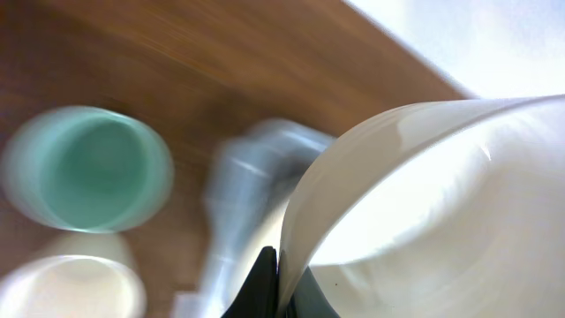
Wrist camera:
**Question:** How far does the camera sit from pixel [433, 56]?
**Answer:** Roughly 40.2 centimetres

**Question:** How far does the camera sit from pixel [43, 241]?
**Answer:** Roughly 23.8 centimetres

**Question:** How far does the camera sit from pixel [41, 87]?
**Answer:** Roughly 22.2 centimetres

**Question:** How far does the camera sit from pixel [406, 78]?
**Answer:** Roughly 39.1 centimetres

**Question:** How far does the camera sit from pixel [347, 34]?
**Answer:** Roughly 33.9 centimetres

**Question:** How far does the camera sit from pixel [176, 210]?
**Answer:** Roughly 28.3 centimetres

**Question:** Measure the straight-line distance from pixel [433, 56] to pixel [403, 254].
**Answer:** Roughly 36.8 centimetres

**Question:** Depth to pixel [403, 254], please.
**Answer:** Roughly 12.9 centimetres

